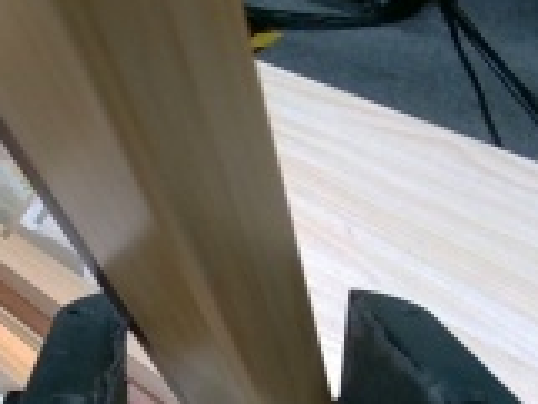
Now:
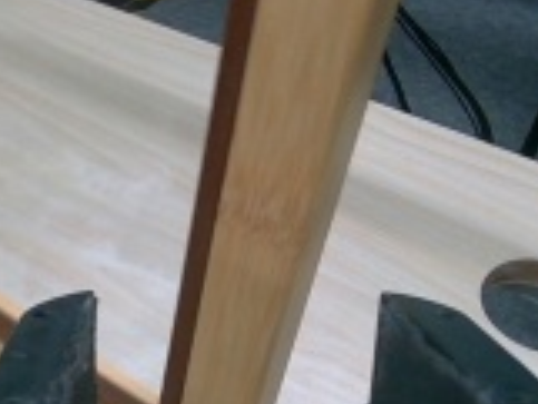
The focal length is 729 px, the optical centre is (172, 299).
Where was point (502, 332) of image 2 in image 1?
out of view
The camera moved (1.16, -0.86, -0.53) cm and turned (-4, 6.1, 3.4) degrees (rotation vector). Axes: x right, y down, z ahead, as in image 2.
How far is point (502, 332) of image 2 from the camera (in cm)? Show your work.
Match in image 1: out of view, so can't triangulate
Estimated depth: about 30.2 cm
